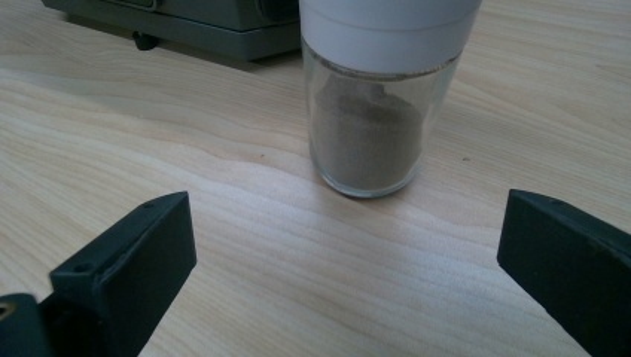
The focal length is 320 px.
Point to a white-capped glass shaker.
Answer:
(380, 95)

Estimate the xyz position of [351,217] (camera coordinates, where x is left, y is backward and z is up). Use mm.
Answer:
(-17, -151, -19)

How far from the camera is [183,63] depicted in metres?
0.229

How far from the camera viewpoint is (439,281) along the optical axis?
134 millimetres

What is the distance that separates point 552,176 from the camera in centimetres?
16.5

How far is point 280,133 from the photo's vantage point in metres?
0.183

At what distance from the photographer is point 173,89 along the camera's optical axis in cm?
21.0

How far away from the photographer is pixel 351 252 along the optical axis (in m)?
0.142

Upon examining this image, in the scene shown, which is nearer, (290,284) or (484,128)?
(290,284)

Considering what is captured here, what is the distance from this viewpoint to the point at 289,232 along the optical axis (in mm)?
147

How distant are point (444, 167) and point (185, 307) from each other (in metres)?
0.137

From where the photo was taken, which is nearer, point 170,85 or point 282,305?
point 282,305

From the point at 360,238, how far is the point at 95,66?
22.4cm

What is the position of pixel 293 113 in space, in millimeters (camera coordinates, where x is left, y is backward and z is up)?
(12, -193, 38)

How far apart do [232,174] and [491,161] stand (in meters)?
0.135

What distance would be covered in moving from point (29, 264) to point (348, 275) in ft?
0.457

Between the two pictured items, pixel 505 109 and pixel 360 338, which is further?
pixel 505 109

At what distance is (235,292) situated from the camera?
13.3 centimetres
